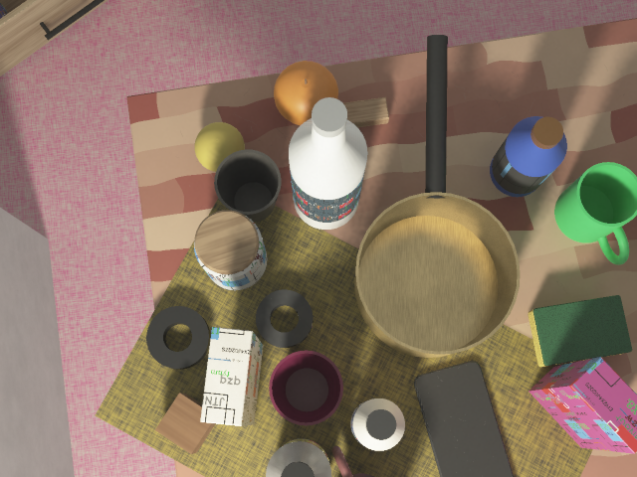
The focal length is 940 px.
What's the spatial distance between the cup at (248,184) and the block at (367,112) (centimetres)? 16.0
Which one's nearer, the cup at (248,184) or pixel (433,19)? cup at (248,184)
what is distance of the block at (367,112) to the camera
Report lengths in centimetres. 107.7
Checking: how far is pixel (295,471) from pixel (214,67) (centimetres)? 118.0
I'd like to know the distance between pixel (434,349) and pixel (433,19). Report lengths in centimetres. 101.2
